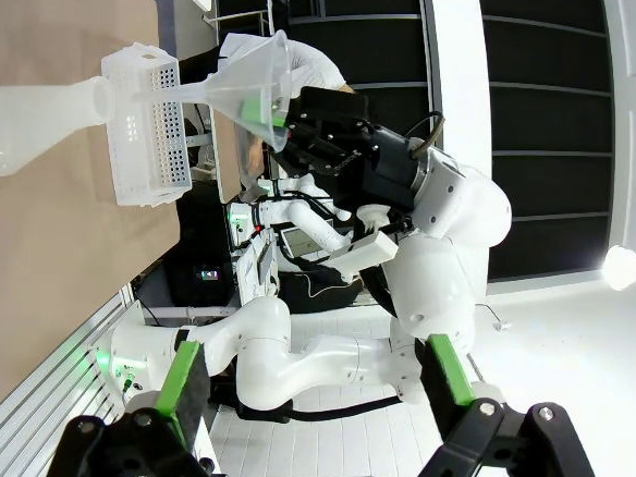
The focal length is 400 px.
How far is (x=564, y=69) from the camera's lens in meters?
3.936

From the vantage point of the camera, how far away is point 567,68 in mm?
3927

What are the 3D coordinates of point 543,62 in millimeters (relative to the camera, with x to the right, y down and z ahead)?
(2771, -2154, 3931)

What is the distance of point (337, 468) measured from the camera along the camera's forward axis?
222.9 cm

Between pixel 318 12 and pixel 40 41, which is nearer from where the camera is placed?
pixel 40 41

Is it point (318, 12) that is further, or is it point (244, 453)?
point (318, 12)

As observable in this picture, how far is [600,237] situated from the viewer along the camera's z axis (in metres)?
4.556

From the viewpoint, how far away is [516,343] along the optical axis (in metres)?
3.472

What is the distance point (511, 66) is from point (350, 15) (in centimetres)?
199.9

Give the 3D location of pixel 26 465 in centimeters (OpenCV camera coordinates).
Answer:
(-46.9, 36.6, 42.7)

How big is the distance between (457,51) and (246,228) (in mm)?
3412

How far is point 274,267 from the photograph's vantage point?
2.847m

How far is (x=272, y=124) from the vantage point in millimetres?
330

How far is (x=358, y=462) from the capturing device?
2.260m

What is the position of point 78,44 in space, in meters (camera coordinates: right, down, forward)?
(-0.376, -0.306, 0.485)

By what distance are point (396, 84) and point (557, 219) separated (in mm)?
2696

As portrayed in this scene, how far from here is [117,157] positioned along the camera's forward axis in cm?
60.6

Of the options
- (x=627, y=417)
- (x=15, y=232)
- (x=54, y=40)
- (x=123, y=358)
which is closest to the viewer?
(x=15, y=232)

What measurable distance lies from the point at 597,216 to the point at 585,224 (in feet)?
0.788

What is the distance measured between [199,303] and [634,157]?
208.33 inches

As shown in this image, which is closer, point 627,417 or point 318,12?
point 627,417

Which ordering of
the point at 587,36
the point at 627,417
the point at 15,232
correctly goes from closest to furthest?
the point at 15,232 < the point at 627,417 < the point at 587,36

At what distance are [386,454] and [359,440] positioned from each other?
226 mm
